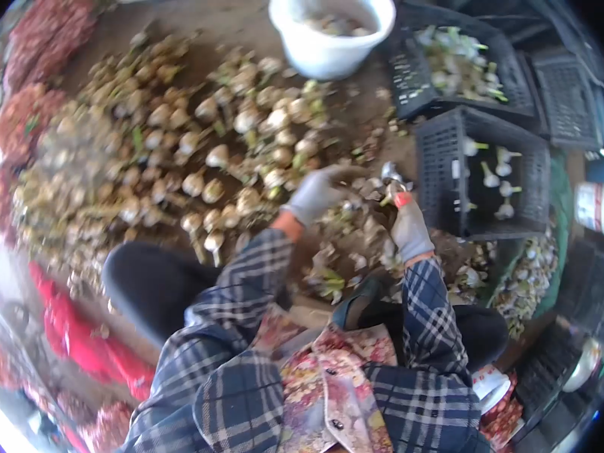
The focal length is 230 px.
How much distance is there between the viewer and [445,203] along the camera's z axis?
0.491 meters

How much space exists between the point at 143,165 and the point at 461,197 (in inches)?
32.38

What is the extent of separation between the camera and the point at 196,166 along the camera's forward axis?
60.4cm

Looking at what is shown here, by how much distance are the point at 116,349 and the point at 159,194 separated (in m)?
0.845

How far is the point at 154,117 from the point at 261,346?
0.635 m

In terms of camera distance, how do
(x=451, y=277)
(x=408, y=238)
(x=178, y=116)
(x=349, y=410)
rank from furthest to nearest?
(x=451, y=277) > (x=178, y=116) > (x=408, y=238) > (x=349, y=410)

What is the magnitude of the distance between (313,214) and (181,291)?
252mm

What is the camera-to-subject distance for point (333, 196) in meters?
0.375

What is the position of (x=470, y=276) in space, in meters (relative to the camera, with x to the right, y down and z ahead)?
(0.584, 0.168, 0.637)

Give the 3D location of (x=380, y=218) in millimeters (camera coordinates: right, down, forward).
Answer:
(152, -16, 436)

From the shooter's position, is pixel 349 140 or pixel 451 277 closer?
pixel 349 140

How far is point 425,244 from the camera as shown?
14.28 inches

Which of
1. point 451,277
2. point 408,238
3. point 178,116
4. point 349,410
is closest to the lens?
point 349,410

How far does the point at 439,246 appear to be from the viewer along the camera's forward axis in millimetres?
672

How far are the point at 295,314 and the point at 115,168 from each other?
67.6 cm

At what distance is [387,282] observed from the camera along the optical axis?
25.62 inches

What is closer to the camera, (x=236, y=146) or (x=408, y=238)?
(x=408, y=238)

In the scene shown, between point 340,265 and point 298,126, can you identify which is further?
point 340,265

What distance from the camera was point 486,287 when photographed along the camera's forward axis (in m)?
0.611

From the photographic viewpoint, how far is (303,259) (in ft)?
2.215

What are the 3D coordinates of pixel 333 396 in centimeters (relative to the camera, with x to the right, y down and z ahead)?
(3.5, 17.5, 19.4)

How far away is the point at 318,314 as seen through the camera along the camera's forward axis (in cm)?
69.8

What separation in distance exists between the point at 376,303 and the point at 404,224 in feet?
1.017
